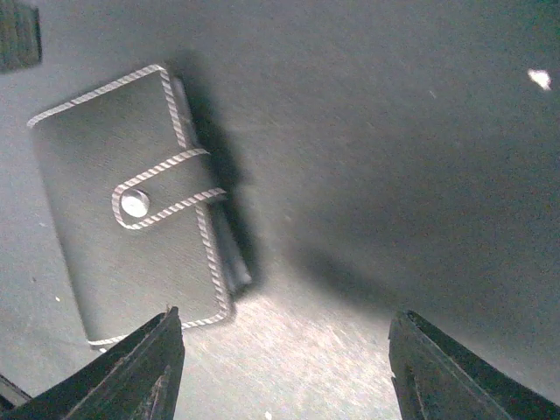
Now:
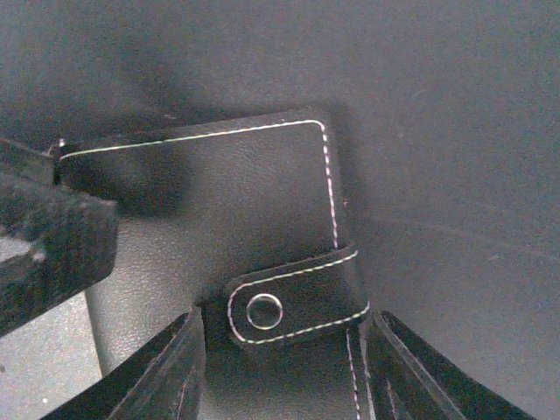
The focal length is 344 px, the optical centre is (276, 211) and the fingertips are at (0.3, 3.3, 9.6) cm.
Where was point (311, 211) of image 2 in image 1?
[161, 128]
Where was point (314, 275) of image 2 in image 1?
[166, 172]
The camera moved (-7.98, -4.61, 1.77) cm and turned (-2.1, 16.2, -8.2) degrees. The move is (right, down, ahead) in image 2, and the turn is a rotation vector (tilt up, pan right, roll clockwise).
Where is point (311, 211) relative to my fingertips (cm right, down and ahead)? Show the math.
In image 1: (161, 128)
Lens distortion: small
Corrected for the turn = (161, 128) rotated by (2.1, -16.2, 8.2) degrees = (53, 75)
Parallax in x = 53 - 311 = -258 px
Pixels from centre = 53 - 276 = -223 px
Depth = (focal length · move right - pixels from centre · move ahead) / parallax = (344 · (-7.98) - (-223) · 1.77) / (-258) = (-2745.12 - (-394.71)) / (-258) = -2350.41 / (-258) = 9.1 cm
Right of the camera = (x - centre x) · depth / focal length = (311 - 276) · 9.1 / 344 = 0.9 cm
Down from the camera = (y - centre y) · depth / focal length = (211 - 211) · 9.1 / 344 = 0.0 cm
Offset = (right, down, depth) - fingertips = (0.9, 0.0, 9.1) - (0.3, 3.3, 9.6) = (0.6, -3.3, -0.5) cm
Is that point where the fingertips would close? no
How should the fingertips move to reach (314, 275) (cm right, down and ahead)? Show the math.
In image 1: (166, 172)
Lens distortion: small
Corrected for the turn = (166, 172) rotated by (2.1, -16.2, 8.2) degrees = (53, 127)
Parallax in x = 53 - 314 = -261 px
Pixels from centre = 53 - 276 = -223 px
Depth = (focal length · move right - pixels from centre · move ahead) / parallax = (344 · (-7.98) - (-223) · 1.77) / (-261) = (-2745.12 - (-394.71)) / (-261) = -2350.41 / (-261) = 9.0 cm
Right of the camera = (x - centre x) · depth / focal length = (314 - 276) · 9.0 / 344 = 1.0 cm
Down from the camera = (y - centre y) · depth / focal length = (275 - 211) · 9.0 / 344 = 1.7 cm
Offset = (right, down, depth) - fingertips = (1.0, 1.7, 9.0) - (0.3, 3.3, 9.6) = (0.7, -1.6, -0.6) cm
Is that point where the fingertips would close? maybe
